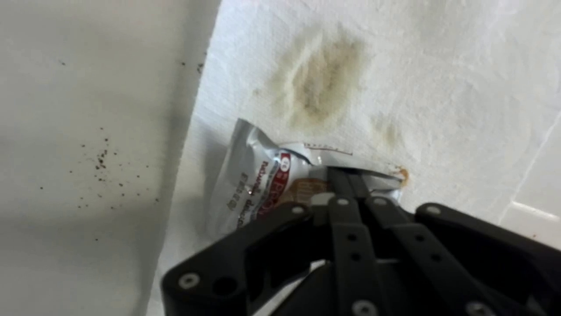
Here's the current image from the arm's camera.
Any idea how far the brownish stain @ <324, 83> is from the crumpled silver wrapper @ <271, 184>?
About 5.6 cm.
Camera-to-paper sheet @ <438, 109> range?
About 16.5 cm.
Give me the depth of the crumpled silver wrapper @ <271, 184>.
About 16.0 cm.
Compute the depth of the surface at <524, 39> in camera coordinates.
About 15.9 cm.
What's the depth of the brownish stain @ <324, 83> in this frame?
About 15.6 cm.
